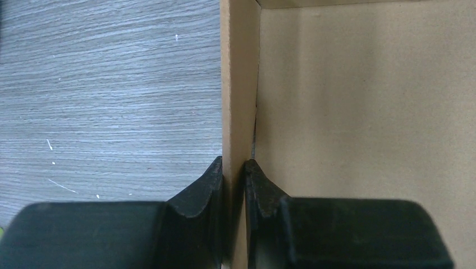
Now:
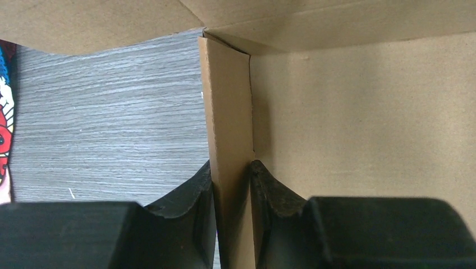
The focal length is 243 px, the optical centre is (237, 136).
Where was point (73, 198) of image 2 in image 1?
[51, 149]
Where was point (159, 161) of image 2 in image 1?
[135, 107]
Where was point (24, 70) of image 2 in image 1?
[4, 19]
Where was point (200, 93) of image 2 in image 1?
[175, 36]
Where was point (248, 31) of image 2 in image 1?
out of view
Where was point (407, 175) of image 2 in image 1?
[366, 109]
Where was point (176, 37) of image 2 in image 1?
out of view
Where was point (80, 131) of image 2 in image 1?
[59, 80]
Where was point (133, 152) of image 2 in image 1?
[110, 98]
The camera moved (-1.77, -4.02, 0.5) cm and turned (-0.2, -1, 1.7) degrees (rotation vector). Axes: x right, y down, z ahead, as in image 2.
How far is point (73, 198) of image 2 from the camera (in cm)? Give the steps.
Same point in image 1: (51, 149)
Lens distortion: small
Corrected for the turn = (51, 149) rotated by (0.2, 1, -1.7) degrees = (58, 153)
Shift in y = 153 - 198 = -45 px
Pixels from centre = 153 - 136 = 17 px
Depth = (focal length * move down - pixels from centre * move ahead) / shift = (243 * (-4.02) - 17 * 0.5) / (-45) = (-976.86 - 8.5) / (-45) = -985.36 / (-45) = 21.9 cm
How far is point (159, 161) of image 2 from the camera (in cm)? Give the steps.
Same point in image 1: (135, 107)
Lens distortion: small
Corrected for the turn = (135, 107) rotated by (0.2, 1, -1.7) degrees = (139, 109)
Shift in y = 109 - 161 = -52 px
Pixels from centre = 109 - 136 = -27 px
Depth = (focal length * move down - pixels from centre * move ahead) / shift = (243 * (-4.02) - (-27) * 0.5) / (-52) = (-976.86 - (-13.5)) / (-52) = -963.36 / (-52) = 18.5 cm
